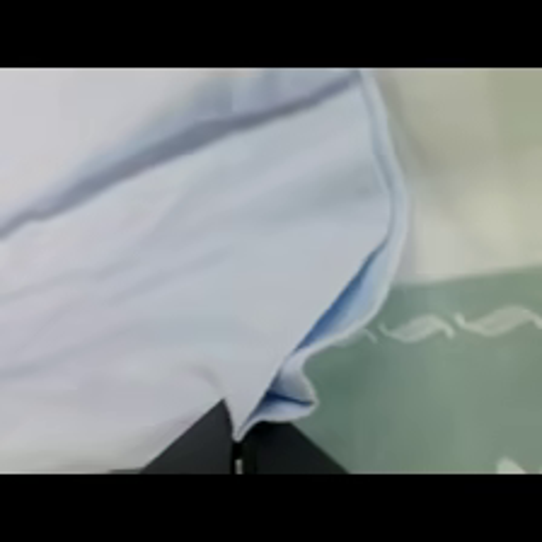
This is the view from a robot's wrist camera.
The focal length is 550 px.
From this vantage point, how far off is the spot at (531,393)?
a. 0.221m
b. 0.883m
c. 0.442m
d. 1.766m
a
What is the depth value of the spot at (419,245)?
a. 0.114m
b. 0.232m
b
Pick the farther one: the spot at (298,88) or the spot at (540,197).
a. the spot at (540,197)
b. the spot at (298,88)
b
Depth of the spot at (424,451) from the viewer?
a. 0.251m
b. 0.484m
a
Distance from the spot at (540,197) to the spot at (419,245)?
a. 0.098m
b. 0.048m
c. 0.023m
b
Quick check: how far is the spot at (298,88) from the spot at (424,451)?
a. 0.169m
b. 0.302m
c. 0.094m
a
